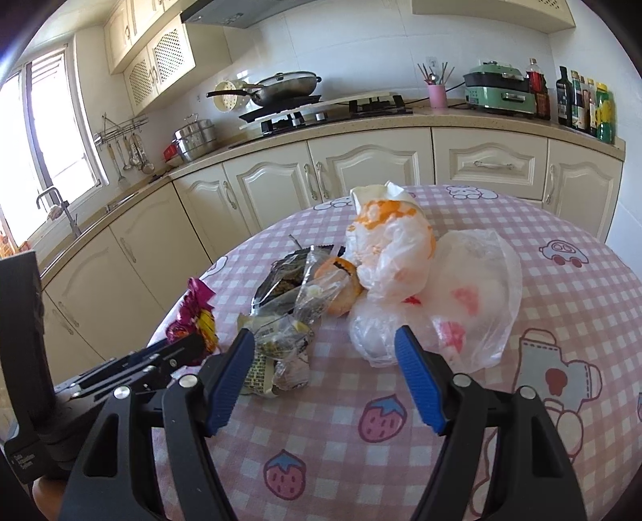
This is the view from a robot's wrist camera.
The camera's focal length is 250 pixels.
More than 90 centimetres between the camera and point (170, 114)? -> Yes.
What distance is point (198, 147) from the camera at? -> Point (198, 147) sits about 126.2 centimetres away.
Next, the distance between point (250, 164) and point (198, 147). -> Best guess: 71.4 centimetres.
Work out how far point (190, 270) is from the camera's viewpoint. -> Maybe 124.9 centimetres.
